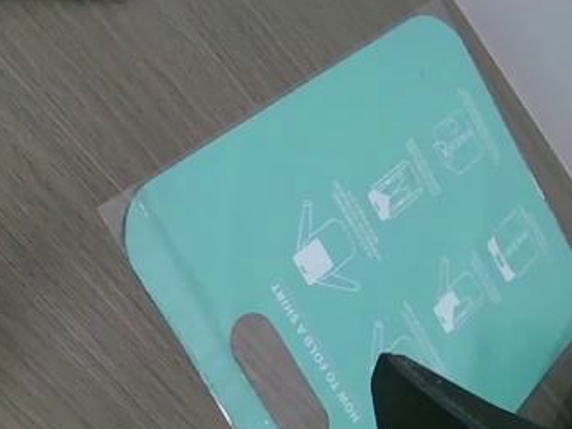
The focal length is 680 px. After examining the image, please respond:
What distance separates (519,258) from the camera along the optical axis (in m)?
0.486

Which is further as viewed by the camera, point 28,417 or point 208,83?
point 208,83

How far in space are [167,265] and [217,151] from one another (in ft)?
0.229

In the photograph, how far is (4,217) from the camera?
0.933 feet

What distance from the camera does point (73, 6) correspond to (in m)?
0.329

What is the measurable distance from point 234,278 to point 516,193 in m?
0.244

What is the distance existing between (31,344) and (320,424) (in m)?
0.162

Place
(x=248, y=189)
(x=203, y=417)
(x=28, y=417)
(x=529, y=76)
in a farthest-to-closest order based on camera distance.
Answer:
(x=529, y=76)
(x=248, y=189)
(x=203, y=417)
(x=28, y=417)

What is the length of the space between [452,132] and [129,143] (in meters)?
0.236

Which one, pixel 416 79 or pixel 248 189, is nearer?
pixel 248 189

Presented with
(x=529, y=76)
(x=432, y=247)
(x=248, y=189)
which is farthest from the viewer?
(x=529, y=76)

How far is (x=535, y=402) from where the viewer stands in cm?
46.6

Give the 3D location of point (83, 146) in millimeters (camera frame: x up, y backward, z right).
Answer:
(33, -315, -96)

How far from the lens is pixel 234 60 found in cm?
38.1

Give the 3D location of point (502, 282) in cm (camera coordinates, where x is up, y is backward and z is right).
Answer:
(-4.6, -47.0, 14.3)

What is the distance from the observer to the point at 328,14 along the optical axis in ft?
1.417

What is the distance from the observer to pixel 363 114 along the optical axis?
1.409 ft

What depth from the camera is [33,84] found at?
30.7 centimetres

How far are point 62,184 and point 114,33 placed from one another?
0.086 metres

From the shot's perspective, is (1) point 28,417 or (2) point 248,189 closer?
(1) point 28,417

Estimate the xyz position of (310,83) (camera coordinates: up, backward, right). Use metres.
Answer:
(0.076, -0.410, 0.013)

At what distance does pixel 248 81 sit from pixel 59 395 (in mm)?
199

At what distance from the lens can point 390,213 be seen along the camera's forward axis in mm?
423
